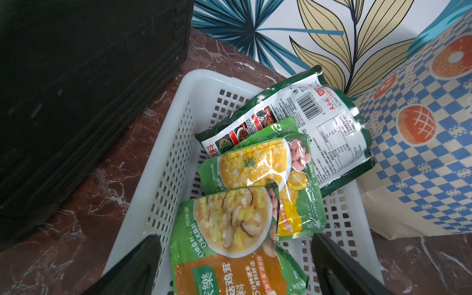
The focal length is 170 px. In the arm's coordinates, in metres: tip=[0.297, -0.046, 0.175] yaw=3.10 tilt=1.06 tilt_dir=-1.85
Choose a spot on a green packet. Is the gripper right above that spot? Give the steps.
Green packet: pixel (228, 258)
Going straight down, the gripper lands at: (192, 246)
Error right in the picture ≈ 0.039 m
Error up in the picture ≈ -0.011 m
Picture right, in the arm's axes = (cos(yaw), sin(yaw)) = (cos(3.10), sin(3.10)) = (-0.999, 0.042)
Picture up, in the arm's axes = (-sin(yaw), cos(yaw)) = (-0.042, -0.999)
Move = error right × picture right + error up × picture up = 0.039 × (-0.999, 0.042) + (-0.011) × (-0.042, -0.999) = (-0.038, 0.013) m
Goal = tip + move = (0.297, -0.046) + (-0.038, 0.013) = (0.259, -0.033) m
Length of the move = √((-0.038)² + 0.013²) = 0.040 m
Lined up (within 0.02 m)? 0.040 ≥ 0.02, so no
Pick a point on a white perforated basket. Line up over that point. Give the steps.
White perforated basket: pixel (210, 94)
Going straight down, the gripper lands at: (192, 246)
Error right in the picture ≈ -0.009 m, after correcting for the viewing angle (in raw pixels, the point is right of the landing spot)
Error up in the picture ≈ 0.184 m
Picture right, in the arm's axes = (cos(yaw), sin(yaw)) = (cos(3.10), sin(3.10)) = (-0.999, 0.042)
Picture up, in the arm's axes = (-sin(yaw), cos(yaw)) = (-0.042, -0.999)
Move = error right × picture right + error up × picture up = -0.009 × (-0.999, 0.042) + 0.184 × (-0.042, -0.999) = (0.001, -0.184) m
Goal = tip + move = (0.297, -0.046) + (0.001, -0.184) = (0.298, -0.230) m
Length of the move = √(0.001² + (-0.184)²) = 0.184 m
Lined up already (within 0.02 m)? 0.184 ≥ 0.02, so no
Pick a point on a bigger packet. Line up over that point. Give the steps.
Bigger packet: pixel (302, 97)
Going straight down, the gripper lands at: (192, 246)
Error right in the picture ≈ 0.107 m
Error up in the picture ≈ 0.167 m
Picture right, in the arm's axes = (cos(yaw), sin(yaw)) = (cos(3.10), sin(3.10)) = (-0.999, 0.042)
Picture up, in the arm's axes = (-sin(yaw), cos(yaw)) = (-0.042, -0.999)
Move = error right × picture right + error up × picture up = 0.107 × (-0.999, 0.042) + 0.167 × (-0.042, -0.999) = (-0.114, -0.162) m
Goal = tip + move = (0.297, -0.046) + (-0.114, -0.162) = (0.183, -0.208) m
Length of the move = √((-0.114)² + (-0.162)²) = 0.198 m
Lined up already (within 0.02 m)? 0.198 ≥ 0.02, so no
